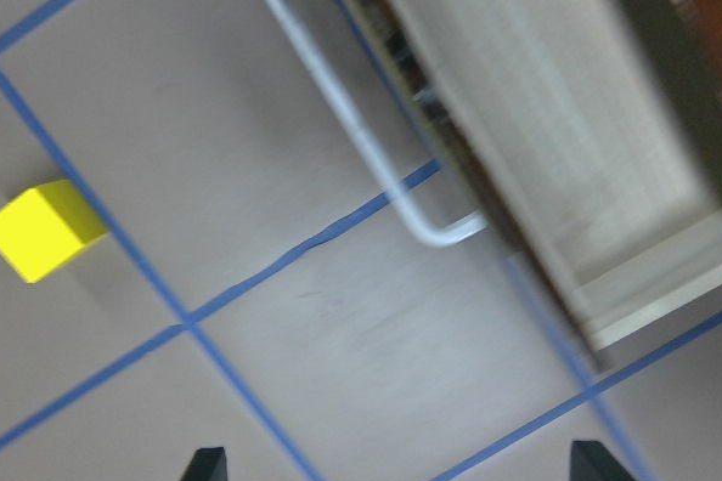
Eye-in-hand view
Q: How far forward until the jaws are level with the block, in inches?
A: 8.8 in
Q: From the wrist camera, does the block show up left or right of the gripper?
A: left
